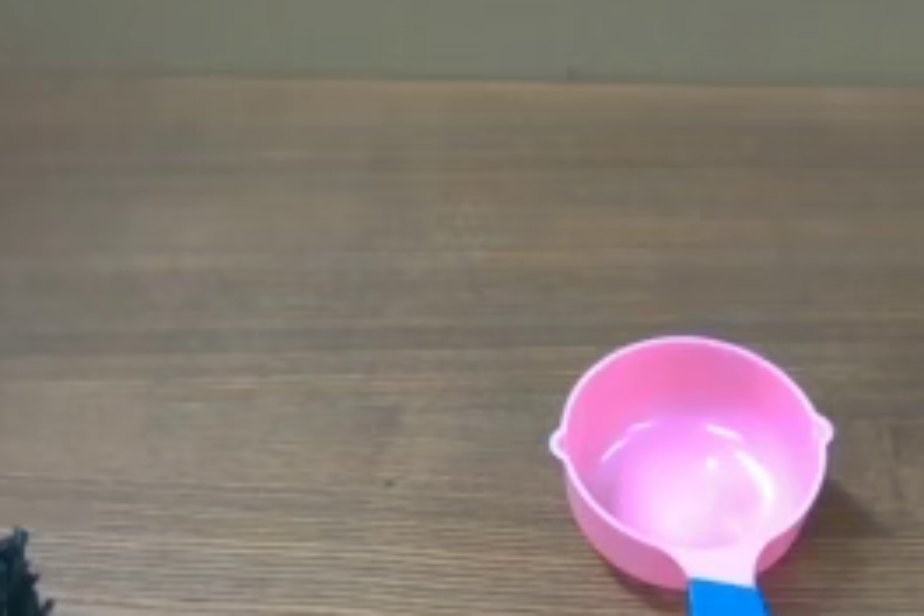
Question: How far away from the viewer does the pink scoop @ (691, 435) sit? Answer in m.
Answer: Depth: 0.353 metres.

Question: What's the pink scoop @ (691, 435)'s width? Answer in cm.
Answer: Maybe 7.5 centimetres.

